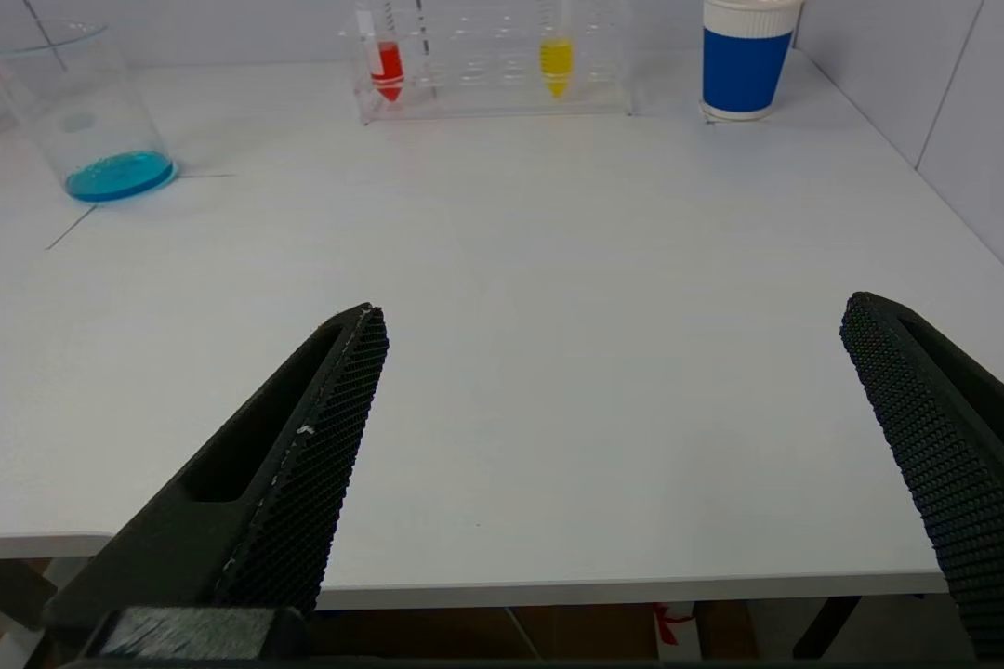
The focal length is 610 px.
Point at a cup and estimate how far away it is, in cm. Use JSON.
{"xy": [53, 59], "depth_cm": 36.6}
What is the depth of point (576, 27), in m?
0.50
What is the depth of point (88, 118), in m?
0.40
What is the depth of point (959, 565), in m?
0.09
